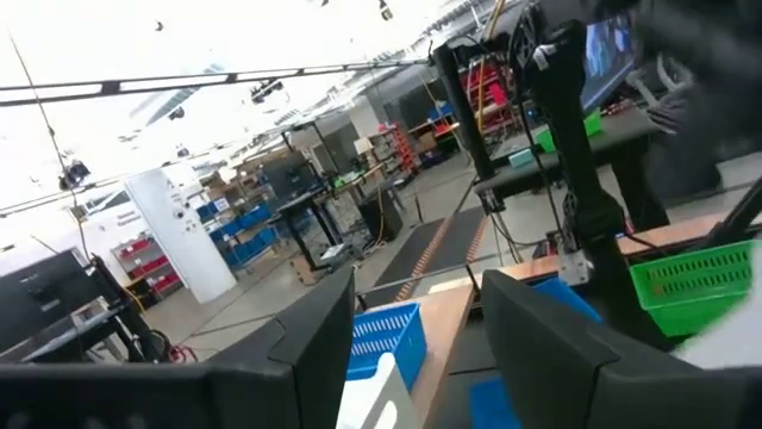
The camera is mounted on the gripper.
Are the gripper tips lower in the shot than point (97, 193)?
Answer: Yes.
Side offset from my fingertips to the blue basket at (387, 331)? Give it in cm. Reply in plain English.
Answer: Looks like 0.7 cm to the left.
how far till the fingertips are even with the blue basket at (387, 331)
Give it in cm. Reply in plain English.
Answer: Roughly 32.6 cm ahead of the tips.
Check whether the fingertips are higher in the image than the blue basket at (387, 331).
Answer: Yes.
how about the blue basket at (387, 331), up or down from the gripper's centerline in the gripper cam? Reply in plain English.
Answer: Move the hand down.
